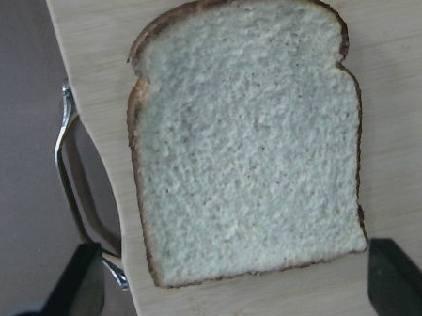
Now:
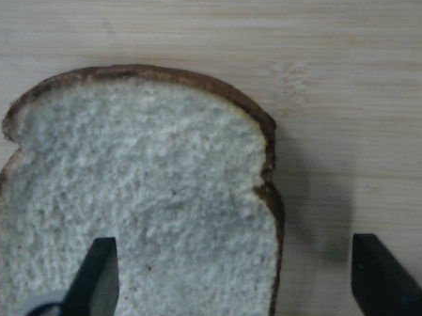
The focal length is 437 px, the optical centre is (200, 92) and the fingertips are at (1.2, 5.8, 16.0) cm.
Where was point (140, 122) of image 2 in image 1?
[243, 35]
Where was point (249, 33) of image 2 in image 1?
out of view
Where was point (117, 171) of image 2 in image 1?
[229, 79]
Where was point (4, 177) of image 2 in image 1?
[139, 107]
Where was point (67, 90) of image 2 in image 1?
[181, 23]
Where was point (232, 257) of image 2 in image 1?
[324, 120]
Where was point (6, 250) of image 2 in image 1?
[147, 167]
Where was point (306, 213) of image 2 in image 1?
[363, 78]
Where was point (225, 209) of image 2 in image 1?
[316, 85]
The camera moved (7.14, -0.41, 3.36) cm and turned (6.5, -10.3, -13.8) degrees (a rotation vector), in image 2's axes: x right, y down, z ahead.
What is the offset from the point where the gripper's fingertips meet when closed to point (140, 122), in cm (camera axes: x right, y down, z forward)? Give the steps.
Match in image 1: (243, 35)
Lens distortion: small
Without the rotation = (243, 35) rotated by (-6.5, 10.3, 13.8) degrees = (330, 105)
Disparity in x = 330 - 140 = 190 px
Pixels from centre = 330 - 200 = 130 px
Depth = (focal length * move right - pixels from centre * move ahead) / disparity = (437 * 7.14 - 130 * 3.36) / 190 = (3120.18 - 436.8) / 190 = 2683.38 / 190 = 14.1 cm
Right of the camera = (x - centre x) * depth / focal length = (140 - 200) * 14.1 / 437 = -1.9 cm
Down from the camera = (y - centre y) * depth / focal length = (122 - 92) * 14.1 / 437 = 1.0 cm
From the fingertips = (right, down, depth) - fingertips = (-1.9, 1.0, 14.1) - (1.2, 5.8, 16.0) = (-3.1, -4.8, -1.9) cm
If I closed now, would that point be between the fingertips? no
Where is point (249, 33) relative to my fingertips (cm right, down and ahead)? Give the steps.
Match in image 1: out of view, so can't triangulate
Estimated depth ≈ 14.3 cm
Right of the camera = (x - centre x) * depth / focal length = (249 - 200) * 14.3 / 437 = 1.6 cm
Down from the camera = (y - centre y) * depth / focal length = (33 - 92) * 14.3 / 437 = -1.9 cm
From the fingertips = (right, down, depth) - fingertips = (1.6, -1.9, 14.3) - (1.2, 5.8, 16.0) = (0.4, -7.7, -1.7) cm
If I closed now, would that point be between the fingertips? no
